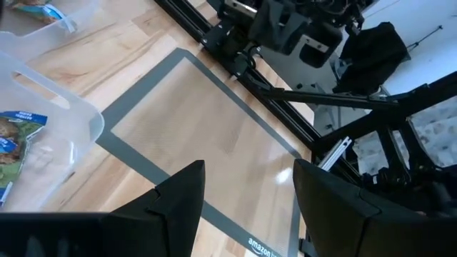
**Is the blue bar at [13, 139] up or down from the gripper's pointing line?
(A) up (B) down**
(B)

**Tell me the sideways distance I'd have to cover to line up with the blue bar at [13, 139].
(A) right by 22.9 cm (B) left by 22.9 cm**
(B)

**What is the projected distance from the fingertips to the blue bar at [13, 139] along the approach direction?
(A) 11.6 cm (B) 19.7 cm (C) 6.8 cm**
(A)

